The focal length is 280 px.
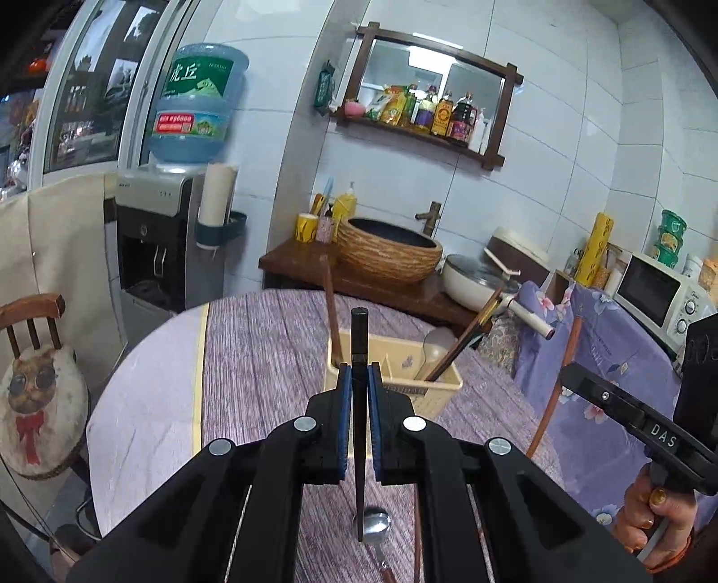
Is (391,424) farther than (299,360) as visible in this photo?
No

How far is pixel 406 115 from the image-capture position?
92.4cm

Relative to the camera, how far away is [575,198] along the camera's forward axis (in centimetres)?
99.8

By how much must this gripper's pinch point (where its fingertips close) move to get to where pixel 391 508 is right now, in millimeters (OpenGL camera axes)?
(38, -213, -128)

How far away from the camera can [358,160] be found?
1.097m

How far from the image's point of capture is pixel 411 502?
10.64 inches

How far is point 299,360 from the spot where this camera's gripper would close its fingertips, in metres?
0.351

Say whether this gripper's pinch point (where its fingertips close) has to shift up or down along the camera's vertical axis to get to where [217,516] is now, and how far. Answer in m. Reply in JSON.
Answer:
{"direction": "down", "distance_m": 0.017}

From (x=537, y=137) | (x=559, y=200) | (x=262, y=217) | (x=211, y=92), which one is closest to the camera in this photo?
(x=211, y=92)

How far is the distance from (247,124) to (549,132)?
1.312 meters

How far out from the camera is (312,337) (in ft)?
1.748

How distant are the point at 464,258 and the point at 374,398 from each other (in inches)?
37.83

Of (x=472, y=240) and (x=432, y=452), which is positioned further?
(x=472, y=240)

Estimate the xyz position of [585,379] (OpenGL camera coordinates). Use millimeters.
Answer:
(151, -53, -133)

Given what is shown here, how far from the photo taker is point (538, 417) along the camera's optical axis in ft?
1.491

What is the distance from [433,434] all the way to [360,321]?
0.201ft

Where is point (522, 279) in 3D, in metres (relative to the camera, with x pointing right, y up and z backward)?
(0.643, 0.087, -0.951)

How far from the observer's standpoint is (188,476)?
5.2cm

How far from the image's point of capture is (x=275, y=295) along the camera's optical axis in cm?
64.1

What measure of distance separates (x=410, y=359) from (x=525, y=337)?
0.666m

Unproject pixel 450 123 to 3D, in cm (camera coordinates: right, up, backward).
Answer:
(36.6, 71.6, -89.8)

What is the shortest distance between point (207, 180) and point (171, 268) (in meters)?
0.274

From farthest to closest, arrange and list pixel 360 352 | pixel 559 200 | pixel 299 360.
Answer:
pixel 559 200 > pixel 299 360 > pixel 360 352

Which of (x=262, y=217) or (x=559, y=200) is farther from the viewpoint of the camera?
(x=559, y=200)

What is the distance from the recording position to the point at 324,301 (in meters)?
0.674

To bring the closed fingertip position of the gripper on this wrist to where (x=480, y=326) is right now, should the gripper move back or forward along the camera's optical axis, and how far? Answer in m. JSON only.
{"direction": "forward", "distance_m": 0.161}

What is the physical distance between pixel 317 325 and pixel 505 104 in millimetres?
1214
